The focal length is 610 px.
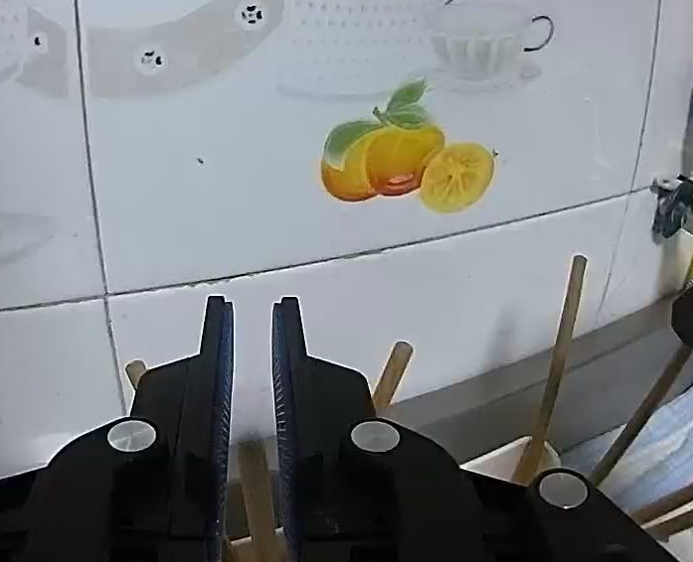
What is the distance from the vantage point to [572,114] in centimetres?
32.2

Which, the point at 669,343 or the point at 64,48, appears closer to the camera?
the point at 64,48

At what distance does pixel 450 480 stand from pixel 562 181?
0.299 metres

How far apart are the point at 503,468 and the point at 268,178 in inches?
7.66

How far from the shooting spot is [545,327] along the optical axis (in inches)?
16.03

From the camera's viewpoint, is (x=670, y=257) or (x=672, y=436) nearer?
(x=670, y=257)

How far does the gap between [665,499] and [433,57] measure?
1.287ft

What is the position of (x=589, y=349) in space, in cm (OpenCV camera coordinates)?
(17.6, 5.5, 42.1)

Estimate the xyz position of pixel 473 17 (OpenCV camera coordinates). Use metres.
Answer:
(0.063, -0.119, 0.263)

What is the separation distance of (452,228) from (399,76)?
0.303ft

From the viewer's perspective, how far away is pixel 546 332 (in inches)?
16.13

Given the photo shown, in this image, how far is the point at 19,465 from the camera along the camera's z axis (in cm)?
28.1

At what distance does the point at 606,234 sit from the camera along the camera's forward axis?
39.1 centimetres

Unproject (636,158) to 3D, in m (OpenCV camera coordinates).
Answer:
(0.195, -0.072, 0.370)

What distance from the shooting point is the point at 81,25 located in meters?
0.192

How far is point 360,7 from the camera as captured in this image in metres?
0.236

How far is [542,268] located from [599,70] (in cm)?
12.5

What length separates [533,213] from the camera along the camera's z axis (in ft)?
1.130

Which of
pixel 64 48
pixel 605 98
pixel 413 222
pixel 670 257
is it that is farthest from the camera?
pixel 670 257

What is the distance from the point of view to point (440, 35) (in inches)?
10.24

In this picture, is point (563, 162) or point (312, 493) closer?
point (312, 493)

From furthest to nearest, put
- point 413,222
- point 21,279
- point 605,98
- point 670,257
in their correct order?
point 670,257, point 605,98, point 413,222, point 21,279

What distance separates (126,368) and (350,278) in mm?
117
